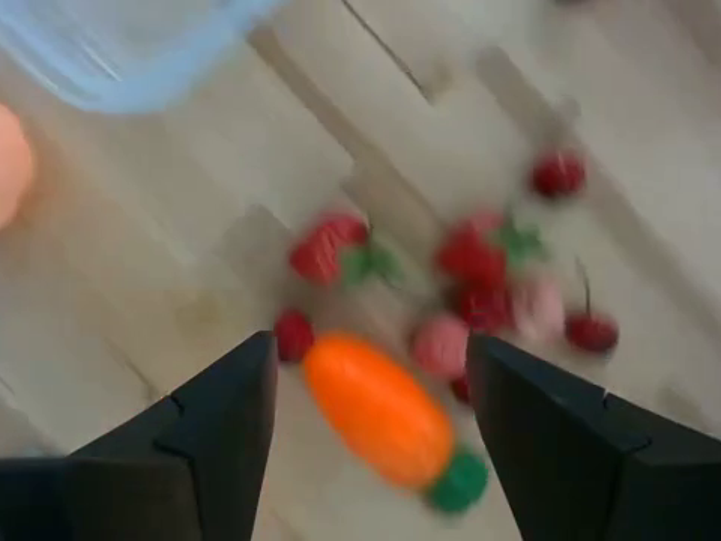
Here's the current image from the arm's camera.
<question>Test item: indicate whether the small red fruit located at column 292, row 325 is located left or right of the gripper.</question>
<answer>left</answer>
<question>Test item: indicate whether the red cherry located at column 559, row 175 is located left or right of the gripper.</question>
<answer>right</answer>
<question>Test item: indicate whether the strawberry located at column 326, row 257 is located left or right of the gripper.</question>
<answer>left</answer>
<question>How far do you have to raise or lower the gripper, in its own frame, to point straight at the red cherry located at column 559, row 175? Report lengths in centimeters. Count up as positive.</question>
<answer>+2.1</answer>
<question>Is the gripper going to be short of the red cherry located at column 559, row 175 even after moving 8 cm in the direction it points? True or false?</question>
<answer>True.</answer>
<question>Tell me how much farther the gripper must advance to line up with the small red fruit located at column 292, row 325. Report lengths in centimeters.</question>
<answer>8.5</answer>
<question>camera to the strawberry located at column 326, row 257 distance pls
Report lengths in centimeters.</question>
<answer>19.0</answer>
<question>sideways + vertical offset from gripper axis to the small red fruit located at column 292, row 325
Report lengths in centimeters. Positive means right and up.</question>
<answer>[-3.0, -3.6]</answer>
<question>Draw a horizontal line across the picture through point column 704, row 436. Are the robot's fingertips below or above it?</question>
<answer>Above.</answer>
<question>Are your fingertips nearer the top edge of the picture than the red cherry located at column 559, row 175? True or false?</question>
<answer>False.</answer>
